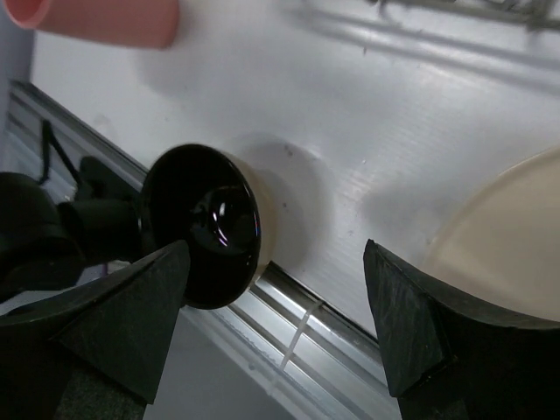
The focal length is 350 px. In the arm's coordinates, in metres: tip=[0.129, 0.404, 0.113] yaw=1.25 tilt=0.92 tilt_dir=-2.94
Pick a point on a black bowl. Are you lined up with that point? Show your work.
Black bowl: pixel (199, 200)
Where the gripper would land if lowered vertically: (360, 221)
Error right in the image ≈ -0.124 m
Error up in the image ≈ 0.009 m
Image right, in the arm's axes = (cos(yaw), sin(yaw)) = (cos(1.25), sin(1.25)) = (0.315, 0.949)
Image up, in the arm's axes = (-sin(yaw), cos(yaw)) = (-0.949, 0.315)
Move = error right · image right + error up · image up = -0.124 · (0.315, 0.949) + 0.009 · (-0.949, 0.315) = (-0.048, -0.115) m
Target = tip + move = (0.129, 0.404) + (-0.048, -0.115) = (0.081, 0.289) m
Length of the move = √((-0.048)² + (-0.115)²) = 0.125 m
Lined up (within 0.02 m)? 0.125 ≥ 0.02, so no
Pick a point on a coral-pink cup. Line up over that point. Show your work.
Coral-pink cup: pixel (121, 22)
Where the gripper would land if lowered vertically: (360, 221)
Error right in the image ≈ -0.166 m
Error up in the image ≈ 0.144 m
Image right, in the arm's axes = (cos(yaw), sin(yaw)) = (cos(1.25), sin(1.25)) = (0.315, 0.949)
Image up, in the arm's axes = (-sin(yaw), cos(yaw)) = (-0.949, 0.315)
Move = error right · image right + error up · image up = -0.166 · (0.315, 0.949) + 0.144 · (-0.949, 0.315) = (-0.189, -0.112) m
Target = tip + move = (0.129, 0.404) + (-0.189, -0.112) = (-0.060, 0.292) m
Length of the move = √((-0.189)² + (-0.112)²) = 0.220 m
Already lined up (within 0.02 m)? 0.220 ≥ 0.02, so no
